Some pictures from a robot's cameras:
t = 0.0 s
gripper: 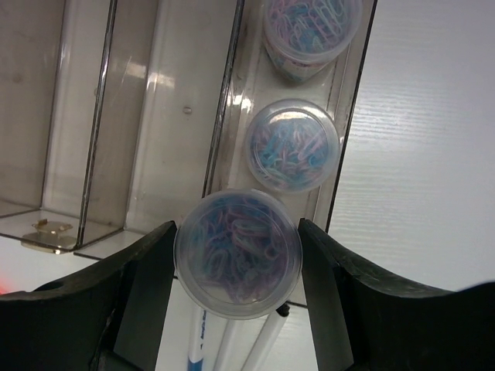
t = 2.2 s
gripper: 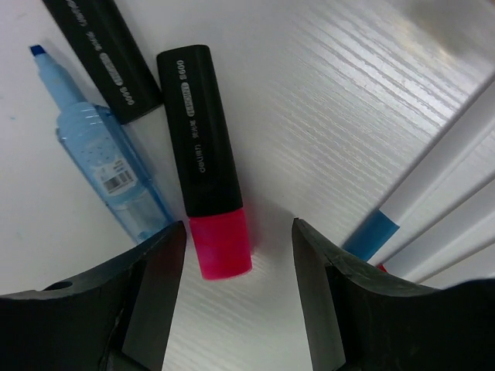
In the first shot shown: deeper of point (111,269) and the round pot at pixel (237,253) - The round pot at pixel (237,253)
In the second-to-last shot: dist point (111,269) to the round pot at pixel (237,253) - 6.2 centimetres
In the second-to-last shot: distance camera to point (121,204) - 25.0 centimetres
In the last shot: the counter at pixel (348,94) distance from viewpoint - 13.5 centimetres
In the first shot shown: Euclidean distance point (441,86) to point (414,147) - 5.0 centimetres
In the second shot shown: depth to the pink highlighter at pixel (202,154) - 13.3 centimetres
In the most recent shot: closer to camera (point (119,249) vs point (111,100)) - Point (111,100)
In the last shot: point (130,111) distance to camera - 13.4 centimetres
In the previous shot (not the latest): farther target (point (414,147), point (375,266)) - Point (414,147)
